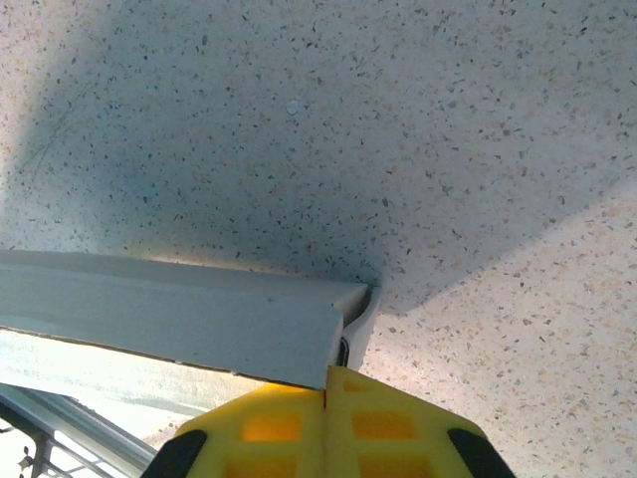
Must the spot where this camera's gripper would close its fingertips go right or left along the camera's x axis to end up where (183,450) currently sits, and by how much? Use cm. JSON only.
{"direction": "left", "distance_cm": 2.2}

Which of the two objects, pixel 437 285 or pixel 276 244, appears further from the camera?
pixel 276 244

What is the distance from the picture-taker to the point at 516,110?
18.3 centimetres

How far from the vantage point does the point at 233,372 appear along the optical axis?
83 mm

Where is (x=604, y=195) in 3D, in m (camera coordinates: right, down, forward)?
(0.134, -0.022, 0.181)

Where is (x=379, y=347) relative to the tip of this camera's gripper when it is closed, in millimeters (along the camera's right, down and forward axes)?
(34, 27, 139)

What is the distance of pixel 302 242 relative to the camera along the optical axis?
0.754ft

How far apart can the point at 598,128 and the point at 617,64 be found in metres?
0.027

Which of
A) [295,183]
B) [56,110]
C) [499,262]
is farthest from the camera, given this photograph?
[56,110]

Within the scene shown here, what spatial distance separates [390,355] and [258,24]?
0.200m

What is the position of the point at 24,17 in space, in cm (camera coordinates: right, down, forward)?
(-19.0, -14.5, 24.8)

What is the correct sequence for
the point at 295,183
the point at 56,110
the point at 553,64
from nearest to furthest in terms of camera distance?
the point at 553,64 → the point at 295,183 → the point at 56,110

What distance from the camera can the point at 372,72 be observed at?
197mm

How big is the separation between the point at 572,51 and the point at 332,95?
0.111 meters

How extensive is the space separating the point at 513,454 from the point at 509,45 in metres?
0.220

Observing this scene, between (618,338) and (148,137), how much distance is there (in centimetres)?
28.6

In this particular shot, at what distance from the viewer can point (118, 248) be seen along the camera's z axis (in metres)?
0.270

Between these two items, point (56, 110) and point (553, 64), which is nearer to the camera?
point (553, 64)

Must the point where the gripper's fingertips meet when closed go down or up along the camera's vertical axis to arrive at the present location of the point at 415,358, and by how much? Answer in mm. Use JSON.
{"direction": "down", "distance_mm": 33}

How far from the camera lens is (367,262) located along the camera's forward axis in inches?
8.71

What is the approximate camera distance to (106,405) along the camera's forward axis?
12.29 inches

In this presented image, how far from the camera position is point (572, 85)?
174mm

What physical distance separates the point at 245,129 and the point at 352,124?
63mm

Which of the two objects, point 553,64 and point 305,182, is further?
point 305,182

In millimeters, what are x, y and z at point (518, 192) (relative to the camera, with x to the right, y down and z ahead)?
(98, -25, 191)

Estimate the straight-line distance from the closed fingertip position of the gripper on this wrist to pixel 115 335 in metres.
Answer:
0.053

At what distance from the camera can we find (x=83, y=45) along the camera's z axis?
0.241m
